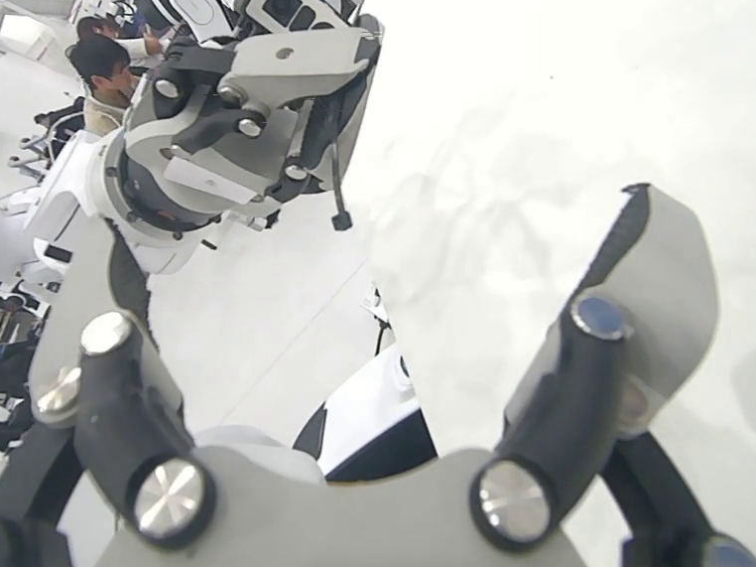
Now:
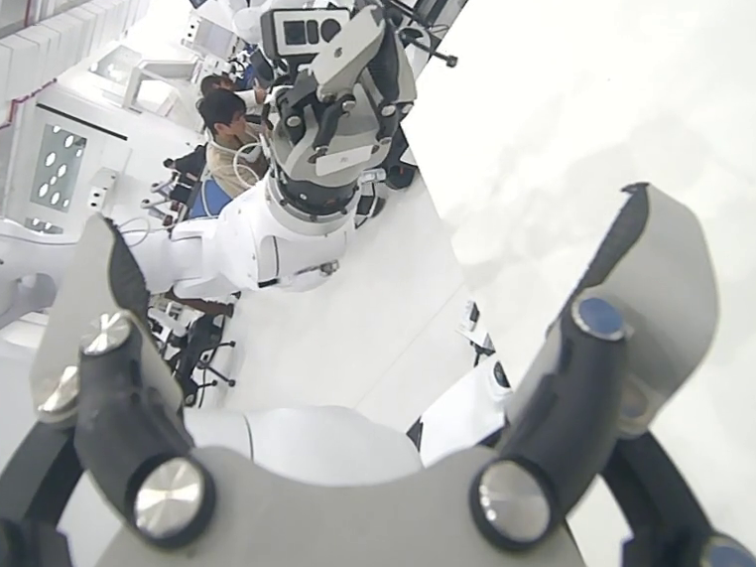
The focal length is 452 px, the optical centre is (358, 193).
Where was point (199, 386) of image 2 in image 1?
hidden
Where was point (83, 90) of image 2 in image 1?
out of view
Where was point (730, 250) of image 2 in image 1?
hidden
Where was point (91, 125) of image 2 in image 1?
out of view
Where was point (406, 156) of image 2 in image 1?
hidden
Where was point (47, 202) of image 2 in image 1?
out of view
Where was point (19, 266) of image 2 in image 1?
out of view
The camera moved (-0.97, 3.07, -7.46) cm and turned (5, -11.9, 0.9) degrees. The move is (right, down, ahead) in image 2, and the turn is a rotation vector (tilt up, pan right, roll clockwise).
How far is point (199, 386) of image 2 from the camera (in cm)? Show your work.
Same point in image 1: hidden, so can't triangulate
Depth by eye: about 370.1 cm
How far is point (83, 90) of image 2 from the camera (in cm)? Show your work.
Same point in image 1: out of view, so can't triangulate
Depth by eye: about 535.3 cm
